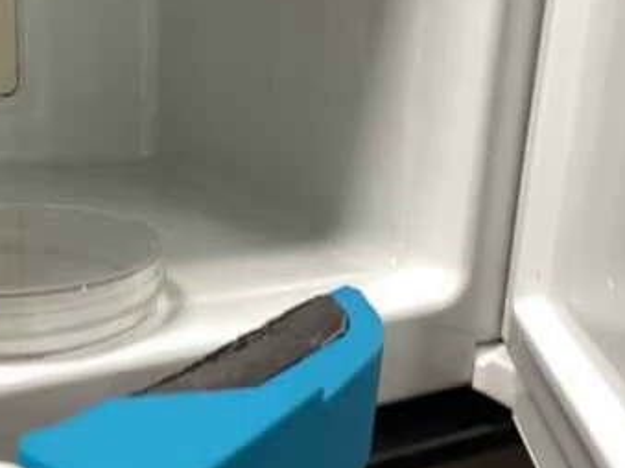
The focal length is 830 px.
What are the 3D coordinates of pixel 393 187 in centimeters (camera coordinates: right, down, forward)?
(2.8, -1.6, 29.1)

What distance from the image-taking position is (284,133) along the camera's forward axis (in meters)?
0.343

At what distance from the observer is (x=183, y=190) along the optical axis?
38.1 cm

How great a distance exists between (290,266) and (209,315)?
54mm

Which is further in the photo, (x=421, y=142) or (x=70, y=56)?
(x=70, y=56)

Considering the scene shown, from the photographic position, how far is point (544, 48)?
25.0cm

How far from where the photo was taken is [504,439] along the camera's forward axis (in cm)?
27.3

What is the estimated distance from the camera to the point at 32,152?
40.6 cm

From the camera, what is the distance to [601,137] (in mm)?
232

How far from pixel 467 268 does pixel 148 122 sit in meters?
0.222

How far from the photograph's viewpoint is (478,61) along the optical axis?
0.847ft

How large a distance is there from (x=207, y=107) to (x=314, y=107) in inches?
3.34

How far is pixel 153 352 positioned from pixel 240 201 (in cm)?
16.2

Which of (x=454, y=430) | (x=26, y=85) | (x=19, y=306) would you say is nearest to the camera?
(x=19, y=306)

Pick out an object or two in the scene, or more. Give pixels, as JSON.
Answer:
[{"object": "dish", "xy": [6, 275]}]

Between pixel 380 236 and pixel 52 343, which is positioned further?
pixel 380 236

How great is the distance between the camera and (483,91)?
259mm

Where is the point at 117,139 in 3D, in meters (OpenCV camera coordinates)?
(-0.102, -0.050, 0.427)
